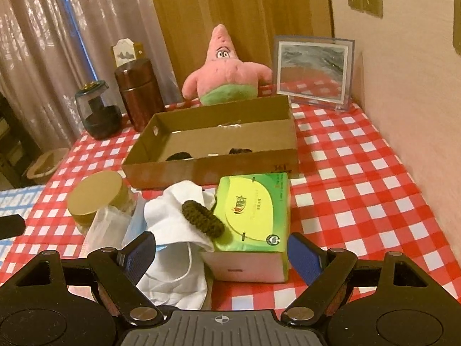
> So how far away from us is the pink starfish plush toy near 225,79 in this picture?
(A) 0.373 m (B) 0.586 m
B
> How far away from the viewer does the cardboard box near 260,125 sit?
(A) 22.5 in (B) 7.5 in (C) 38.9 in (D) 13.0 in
A
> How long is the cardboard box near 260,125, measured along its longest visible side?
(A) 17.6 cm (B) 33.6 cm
B
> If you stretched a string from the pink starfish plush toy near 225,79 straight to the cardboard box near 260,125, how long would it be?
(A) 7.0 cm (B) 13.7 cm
B
